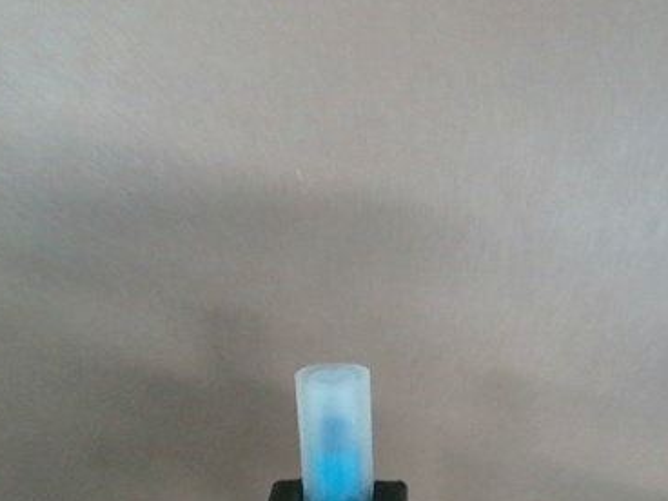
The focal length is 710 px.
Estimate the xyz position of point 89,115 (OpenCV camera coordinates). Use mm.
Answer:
(-78, -43, 232)

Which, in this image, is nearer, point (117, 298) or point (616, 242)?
point (616, 242)

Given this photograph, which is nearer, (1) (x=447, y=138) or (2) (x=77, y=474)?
(1) (x=447, y=138)

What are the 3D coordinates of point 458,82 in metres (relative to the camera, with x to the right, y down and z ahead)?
(0.039, -0.052, 0.216)

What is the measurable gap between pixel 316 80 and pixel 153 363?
4.15 inches

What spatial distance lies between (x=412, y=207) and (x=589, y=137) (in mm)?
58

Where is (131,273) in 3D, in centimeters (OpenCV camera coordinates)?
(-6.5, 0.7, 23.3)

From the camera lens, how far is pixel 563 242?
21.4cm

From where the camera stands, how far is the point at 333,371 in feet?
0.48

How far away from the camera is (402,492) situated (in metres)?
0.15

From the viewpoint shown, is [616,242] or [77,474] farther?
[77,474]

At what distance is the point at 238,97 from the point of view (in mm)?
225

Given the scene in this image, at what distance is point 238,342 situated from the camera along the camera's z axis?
9.01 inches

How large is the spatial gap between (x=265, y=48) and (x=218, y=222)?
0.06 meters

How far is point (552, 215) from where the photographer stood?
0.21m

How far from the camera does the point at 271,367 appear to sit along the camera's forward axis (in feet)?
0.75

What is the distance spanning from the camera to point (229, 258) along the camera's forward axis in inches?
8.98

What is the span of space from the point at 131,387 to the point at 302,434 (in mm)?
106

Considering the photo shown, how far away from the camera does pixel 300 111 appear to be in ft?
0.73

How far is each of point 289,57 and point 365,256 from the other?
6.7 cm

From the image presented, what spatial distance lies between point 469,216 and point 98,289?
0.12m
